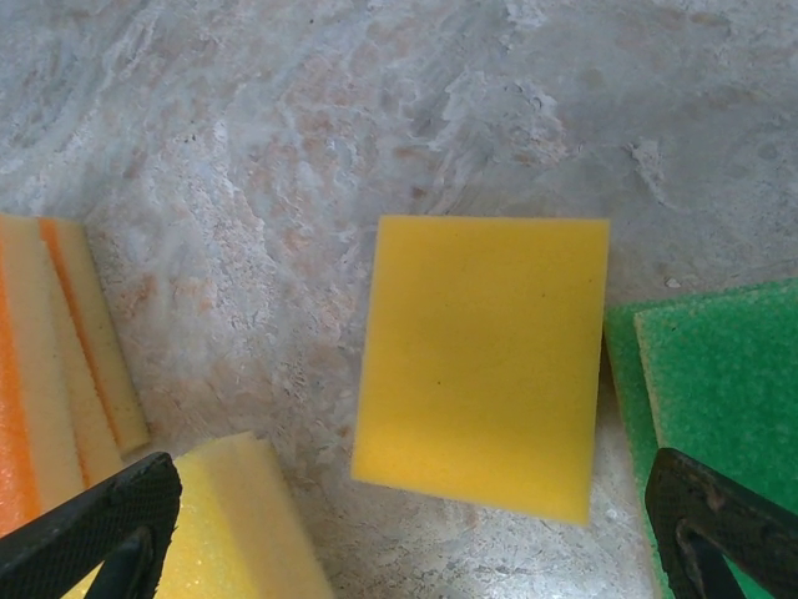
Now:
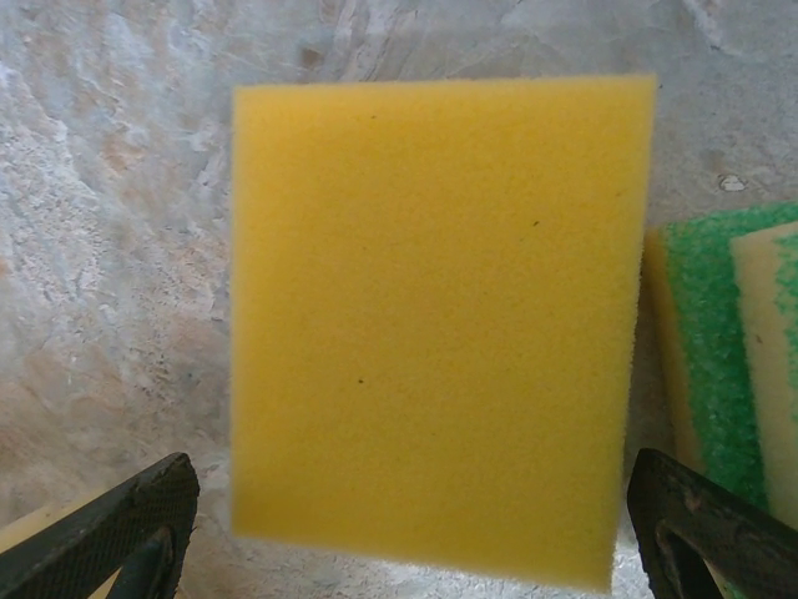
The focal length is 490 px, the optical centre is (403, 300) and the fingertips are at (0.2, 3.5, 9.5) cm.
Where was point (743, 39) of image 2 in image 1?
[677, 200]
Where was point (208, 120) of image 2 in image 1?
[352, 224]
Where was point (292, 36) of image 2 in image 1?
[408, 180]
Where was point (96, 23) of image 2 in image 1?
[292, 165]
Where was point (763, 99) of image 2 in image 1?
[690, 234]
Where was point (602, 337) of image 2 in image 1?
[580, 361]
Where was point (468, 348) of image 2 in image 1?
[502, 365]
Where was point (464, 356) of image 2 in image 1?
[500, 370]
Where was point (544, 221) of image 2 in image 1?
[547, 294]
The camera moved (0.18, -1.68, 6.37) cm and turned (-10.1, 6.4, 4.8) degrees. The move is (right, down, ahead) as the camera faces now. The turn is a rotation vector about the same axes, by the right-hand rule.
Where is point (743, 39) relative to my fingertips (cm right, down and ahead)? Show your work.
In image 1: (677, 200)
Lens distortion: small
Without the rotation = (677, 200) rotated by (10.1, -6.4, -4.8) degrees = (609, 93)
Parallax in x = 609 − 743 = -134 px
Pixels from centre = 609 − 403 = 206 px
Depth = (focal length × move right − pixels from centre × move ahead) ÷ parallax = (490 × 0.18 − 206 × 6.37) ÷ (-134) = (88.2 − 1312.22) ÷ (-134) = -1224.02 ÷ (-134) = 9.1 cm
Right of the camera = (x − centre x) × depth ÷ focal length = (743 − 403) × 9.1 ÷ 490 = 6.3 cm
Down from the camera = (y − centre y) × depth ÷ focal length = (39 − 300) × 9.1 ÷ 490 = -4.8 cm
Offset = (right, down, depth) − fingertips = (6.3, -4.8, 9.1) − (0.2, 3.5, 9.5) = (6.1, -8.3, -0.4) cm
Between the fingers? no
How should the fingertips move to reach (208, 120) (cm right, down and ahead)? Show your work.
In image 1: (352, 224)
Lens distortion: small
Without the rotation = (352, 224) rotated by (10.1, -6.4, -4.8) degrees = (282, 137)
Parallax in x = 282 − 208 = 74 px
Pixels from centre = 282 − 403 = -121 px
Depth = (focal length × move right − pixels from centre × move ahead) ÷ parallax = (490 × 0.18 − (-121) × 6.37) ÷ 74 = (88.2 − (-770.77)) ÷ 74 = 858.97 ÷ 74 = 11.6 cm
Right of the camera = (x − centre x) × depth ÷ focal length = (208 − 403) × 11.6 ÷ 490 = -4.6 cm
Down from the camera = (y − centre y) × depth ÷ focal length = (120 − 300) × 11.6 ÷ 490 = -4.3 cm
Offset = (right, down, depth) − fingertips = (-4.6, -4.3, 11.6) − (0.2, 3.5, 9.5) = (-4.8, -7.8, 2.1) cm
Between the fingers? no
